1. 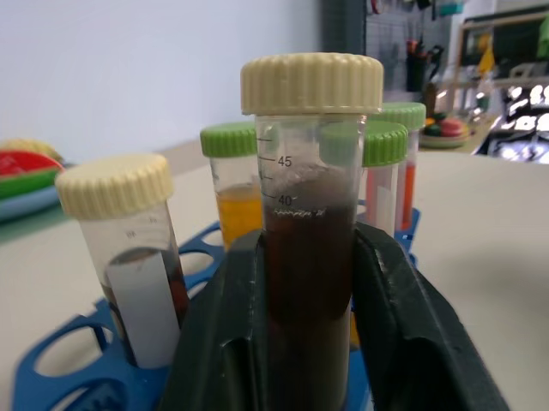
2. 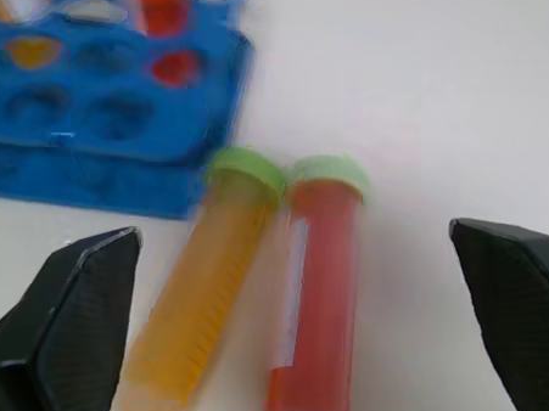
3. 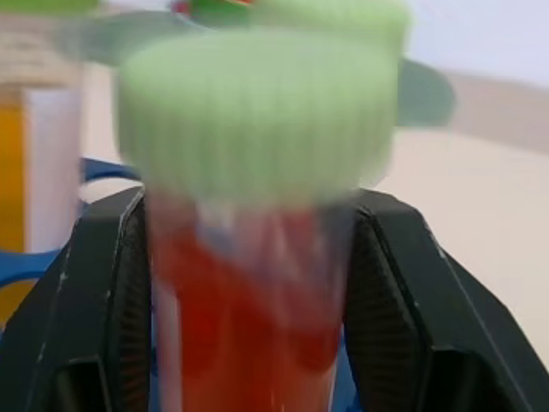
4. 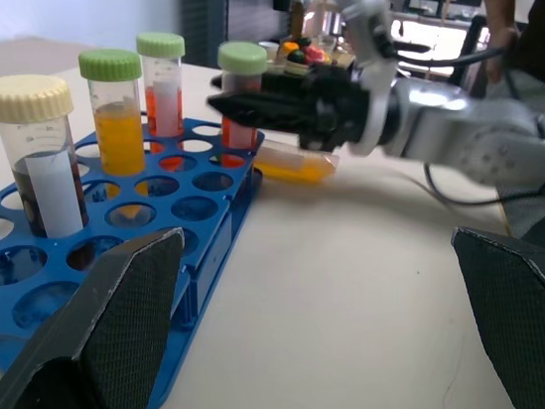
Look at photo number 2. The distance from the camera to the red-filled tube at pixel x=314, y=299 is 16.7 centimeters.
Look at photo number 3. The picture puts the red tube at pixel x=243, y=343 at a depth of 8.3 centimeters.
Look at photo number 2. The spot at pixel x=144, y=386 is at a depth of 15.4 centimeters.
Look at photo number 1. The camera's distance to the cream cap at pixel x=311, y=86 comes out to 6.9 centimeters.
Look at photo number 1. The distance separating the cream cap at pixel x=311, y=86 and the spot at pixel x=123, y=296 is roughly 10.1 centimeters.
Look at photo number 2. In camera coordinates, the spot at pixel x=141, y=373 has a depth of 15.5 centimeters.
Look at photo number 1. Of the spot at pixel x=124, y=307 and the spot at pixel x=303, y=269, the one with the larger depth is the spot at pixel x=124, y=307.
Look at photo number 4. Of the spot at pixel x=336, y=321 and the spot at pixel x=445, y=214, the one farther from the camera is the spot at pixel x=445, y=214.
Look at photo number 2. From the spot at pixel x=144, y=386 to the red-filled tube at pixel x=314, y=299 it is 6.4 centimeters.
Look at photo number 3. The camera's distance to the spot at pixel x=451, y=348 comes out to 6.7 centimeters.
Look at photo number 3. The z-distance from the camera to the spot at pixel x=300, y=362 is 8.7 centimeters.
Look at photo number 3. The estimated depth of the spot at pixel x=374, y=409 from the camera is 7.8 centimeters.
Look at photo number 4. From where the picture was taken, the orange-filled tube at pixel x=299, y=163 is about 36.5 centimeters away.
